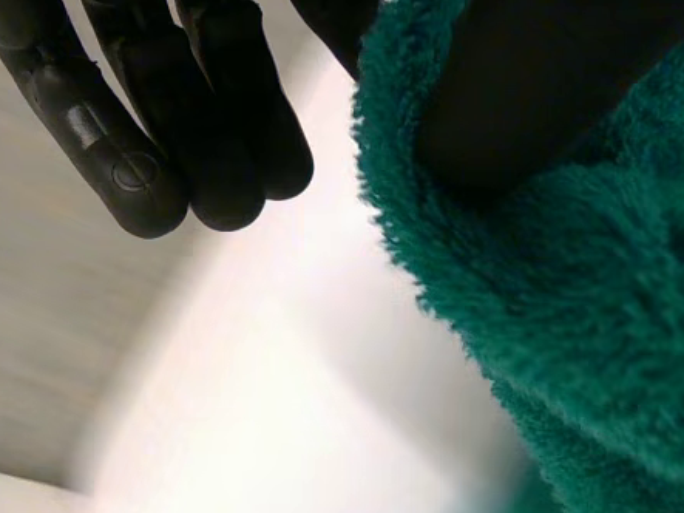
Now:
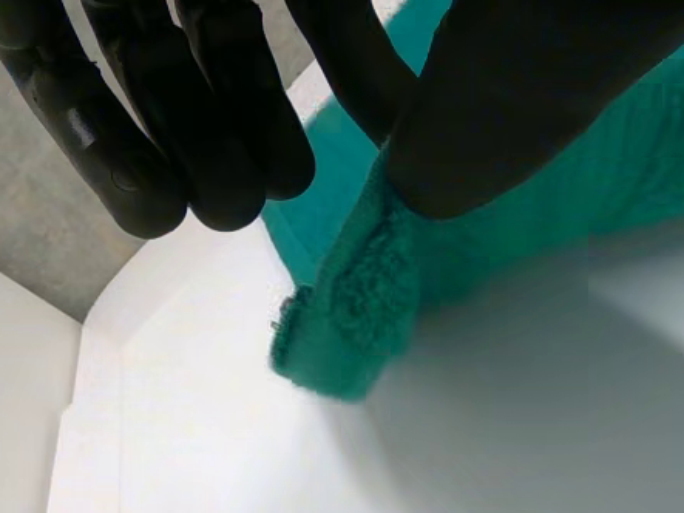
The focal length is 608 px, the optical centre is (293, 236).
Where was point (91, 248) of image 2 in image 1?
[48, 405]
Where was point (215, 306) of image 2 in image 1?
[203, 464]
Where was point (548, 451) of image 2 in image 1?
out of view
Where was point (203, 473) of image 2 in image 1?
out of view
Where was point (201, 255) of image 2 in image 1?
[169, 403]
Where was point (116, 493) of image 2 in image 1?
out of view
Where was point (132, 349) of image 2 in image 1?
out of view
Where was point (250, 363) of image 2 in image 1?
out of view
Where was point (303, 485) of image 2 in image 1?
out of view
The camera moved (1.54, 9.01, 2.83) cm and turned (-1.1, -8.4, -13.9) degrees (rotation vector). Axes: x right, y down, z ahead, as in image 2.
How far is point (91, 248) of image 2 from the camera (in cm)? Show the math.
In image 1: (48, 405)
Lens distortion: small
Without the rotation = (48, 405) rotated by (1.1, 8.4, 13.9) degrees = (117, 335)
Disparity in y = 335 − 248 = 87 px
Pixels from centre = 335 − 236 = 99 px
Depth = (focal length × move down − pixels from centre × move ahead) ÷ disparity = (608 × 9.01 − 99 × 2.83) ÷ 87 = (5478.08 − 280.17) ÷ 87 = 5197.91 ÷ 87 = 59.7 cm
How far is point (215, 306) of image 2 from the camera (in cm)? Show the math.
In image 1: (203, 464)
Lens distortion: small
Without the rotation = (203, 464) rotated by (1.1, 8.4, 13.9) degrees = (243, 430)
Disparity in y = 430 − 306 = 124 px
Pixels from centre = 430 − 236 = 194 px
Depth = (focal length × move down − pixels from centre × move ahead) ÷ disparity = (608 × 9.01 − 194 × 2.83) ÷ 124 = (5478.08 − 549.02) ÷ 124 = 4929.06 ÷ 124 = 39.8 cm
